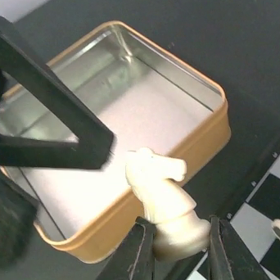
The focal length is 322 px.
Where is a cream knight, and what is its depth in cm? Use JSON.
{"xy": [160, 199], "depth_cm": 8.6}
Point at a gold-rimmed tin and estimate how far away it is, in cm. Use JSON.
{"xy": [211, 127], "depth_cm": 26.0}
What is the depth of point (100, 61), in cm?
38.1
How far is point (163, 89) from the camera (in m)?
0.355
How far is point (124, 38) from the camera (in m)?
0.364
